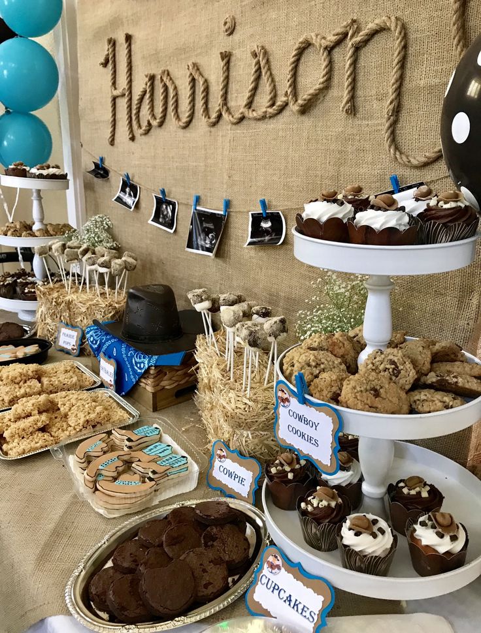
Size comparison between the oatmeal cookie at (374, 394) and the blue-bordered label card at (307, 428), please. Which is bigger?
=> The blue-bordered label card
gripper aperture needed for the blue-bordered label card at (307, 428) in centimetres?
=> 8.5 centimetres
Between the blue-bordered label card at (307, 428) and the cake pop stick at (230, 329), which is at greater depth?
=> The cake pop stick
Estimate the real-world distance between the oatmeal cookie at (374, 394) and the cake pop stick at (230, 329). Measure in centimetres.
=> 45.6 centimetres
